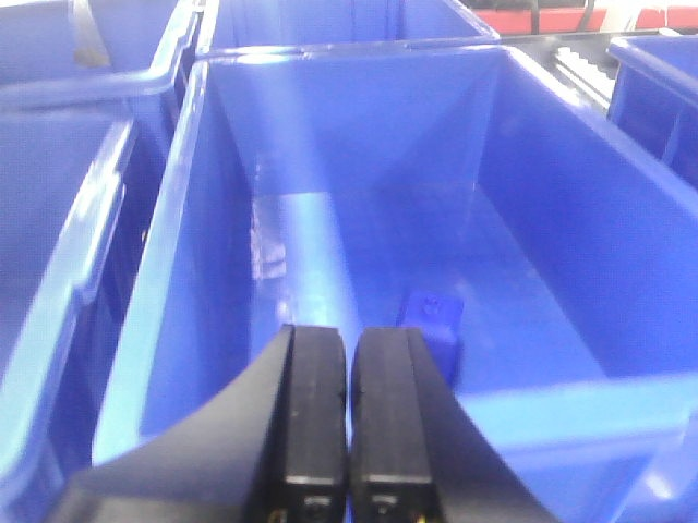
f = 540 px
depth order the spot at 423,184 vs the spot at 680,243 - farther	the spot at 423,184
range to the spot at 242,138	618 mm
the spot at 149,32 depth	739 mm
the spot at 404,80 camera distance	601 mm
farthest of the spot at 104,133 and the spot at 376,381	the spot at 104,133
distance the spot at 149,32 to the spot at 680,243	679 mm
